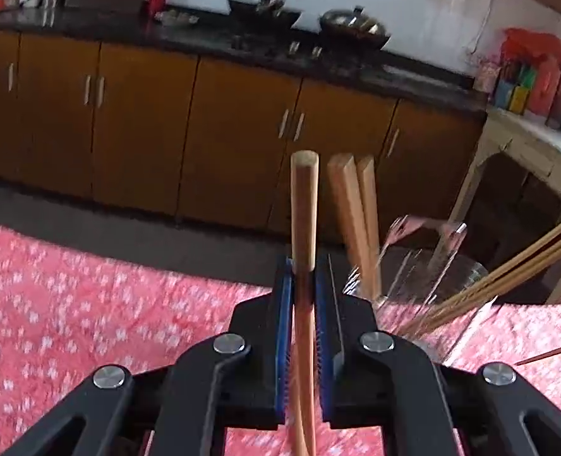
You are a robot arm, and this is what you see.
Tell me: the spot at (212, 317) or the spot at (310, 51), which is nearer the camera?
Answer: The spot at (212, 317), it seems.
So how far away from us is the spot at (210, 28) in this picture? Roughly is fine.
Answer: Close to 1.5 m.
The spot at (259, 114) — depth? Roughly is fine.
Answer: Depth: 1.4 m.
At what distance from the camera does the spot at (385, 118) appear? Roughly is fine.
Answer: 1.4 m.
